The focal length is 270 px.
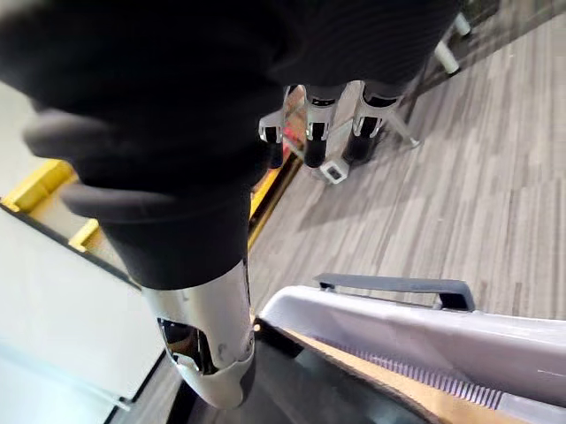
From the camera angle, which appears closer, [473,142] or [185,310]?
[185,310]

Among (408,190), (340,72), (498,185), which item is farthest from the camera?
(408,190)

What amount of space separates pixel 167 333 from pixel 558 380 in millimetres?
188

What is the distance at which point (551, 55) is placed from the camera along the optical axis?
967 mm

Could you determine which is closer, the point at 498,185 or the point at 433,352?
the point at 433,352

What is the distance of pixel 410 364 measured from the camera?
21.8cm

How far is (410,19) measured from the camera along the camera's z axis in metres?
0.05

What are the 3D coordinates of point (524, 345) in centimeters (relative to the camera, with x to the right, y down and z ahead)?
(13.3, 6.6, 14.3)

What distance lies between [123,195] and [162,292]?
0.094 feet

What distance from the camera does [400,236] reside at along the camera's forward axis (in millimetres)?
1007

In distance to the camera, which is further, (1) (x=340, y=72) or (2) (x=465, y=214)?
(2) (x=465, y=214)

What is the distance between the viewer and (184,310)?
7.2cm

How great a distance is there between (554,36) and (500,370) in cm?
151.3

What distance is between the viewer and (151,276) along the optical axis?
0.210 ft

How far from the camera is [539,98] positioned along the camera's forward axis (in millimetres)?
907

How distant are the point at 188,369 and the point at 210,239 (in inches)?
2.20

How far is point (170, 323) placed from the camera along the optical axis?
8.1cm

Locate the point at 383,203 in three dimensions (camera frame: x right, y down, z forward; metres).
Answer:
(0.474, -0.085, 1.201)

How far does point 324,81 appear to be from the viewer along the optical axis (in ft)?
0.22

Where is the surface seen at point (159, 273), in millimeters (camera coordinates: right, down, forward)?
(-28, 12, 63)

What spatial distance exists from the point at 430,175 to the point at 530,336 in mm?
1085

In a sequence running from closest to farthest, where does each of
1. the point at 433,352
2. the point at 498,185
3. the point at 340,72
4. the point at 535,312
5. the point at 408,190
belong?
1. the point at 340,72
2. the point at 433,352
3. the point at 535,312
4. the point at 498,185
5. the point at 408,190

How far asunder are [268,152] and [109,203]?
0.04 meters
